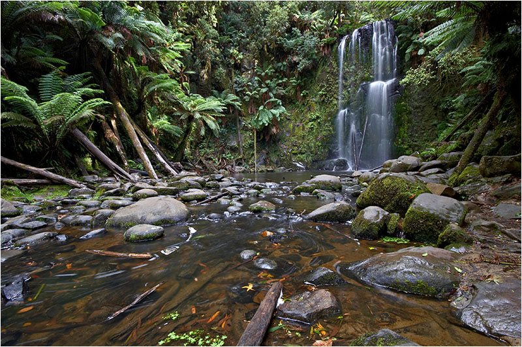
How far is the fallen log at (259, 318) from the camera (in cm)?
132.1
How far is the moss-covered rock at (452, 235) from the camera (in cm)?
229.7
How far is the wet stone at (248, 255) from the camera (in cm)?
245.1
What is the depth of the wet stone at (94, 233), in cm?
310.7
